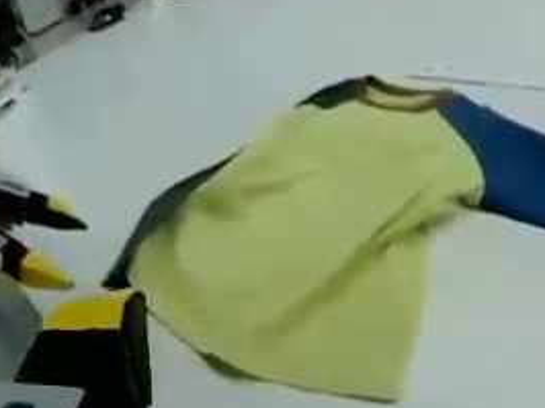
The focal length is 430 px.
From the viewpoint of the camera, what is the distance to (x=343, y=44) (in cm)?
76.5

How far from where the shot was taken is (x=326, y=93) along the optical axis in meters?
0.61

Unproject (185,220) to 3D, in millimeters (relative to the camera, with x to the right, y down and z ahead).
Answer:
(-96, 20, 472)

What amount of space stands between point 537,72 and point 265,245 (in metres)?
0.45

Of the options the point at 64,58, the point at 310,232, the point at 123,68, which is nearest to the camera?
the point at 310,232

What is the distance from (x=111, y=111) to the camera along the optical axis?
84.4 centimetres

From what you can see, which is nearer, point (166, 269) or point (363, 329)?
point (363, 329)

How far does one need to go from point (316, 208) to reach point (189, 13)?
111.3 cm

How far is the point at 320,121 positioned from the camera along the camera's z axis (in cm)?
56.5

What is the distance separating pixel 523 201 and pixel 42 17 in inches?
259.30

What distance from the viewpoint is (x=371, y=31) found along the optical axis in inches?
30.62

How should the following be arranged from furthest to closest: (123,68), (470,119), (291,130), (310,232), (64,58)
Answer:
1. (64,58)
2. (123,68)
3. (291,130)
4. (470,119)
5. (310,232)

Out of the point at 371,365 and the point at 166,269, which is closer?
the point at 371,365

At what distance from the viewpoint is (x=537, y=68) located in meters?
0.52

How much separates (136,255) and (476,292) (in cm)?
33.5

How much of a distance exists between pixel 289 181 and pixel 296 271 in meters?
0.13

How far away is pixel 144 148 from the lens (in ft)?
2.23

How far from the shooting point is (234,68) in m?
0.82

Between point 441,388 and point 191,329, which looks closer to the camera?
point 441,388

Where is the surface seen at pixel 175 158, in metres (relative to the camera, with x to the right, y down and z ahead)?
(-0.143, -0.060, 0.624)

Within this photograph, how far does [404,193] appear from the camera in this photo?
1.342 feet

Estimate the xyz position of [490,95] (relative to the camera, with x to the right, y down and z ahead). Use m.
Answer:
(0.285, -0.139, 0.506)

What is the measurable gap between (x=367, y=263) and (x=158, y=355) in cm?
21.1
